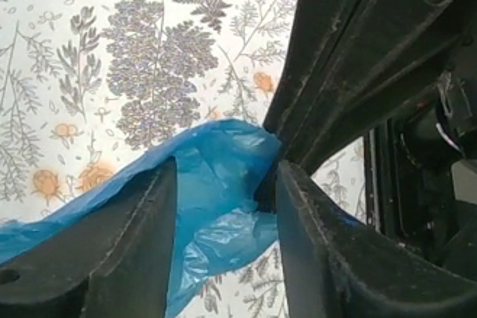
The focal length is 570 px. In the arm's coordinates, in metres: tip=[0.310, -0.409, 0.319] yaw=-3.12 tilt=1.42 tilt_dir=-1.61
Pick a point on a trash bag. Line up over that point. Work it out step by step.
Trash bag: at (224, 157)
Spot straight below the gripper: (217, 181)
Error right in the picture: about 0.000 m
Error up in the picture: about 0.005 m
Picture right, in the arm's axes = (cos(yaw), sin(yaw)) = (cos(-3.12), sin(-3.12)) = (-1.000, -0.022)
Picture up, in the arm's axes = (-sin(yaw), cos(yaw)) = (0.022, -1.000)
Move = error right * picture right + error up * picture up = 0.000 * (-1.000, -0.022) + 0.005 * (0.022, -1.000) = (0.000, -0.005) m
Goal = tip + move = (0.310, -0.409) + (0.000, -0.005) = (0.310, -0.414) m
Length of the move = sqrt(0.000^2 + (-0.005)^2) = 0.005 m
Lined up already (within 0.02 m)? 0.005 < 0.02, so yes
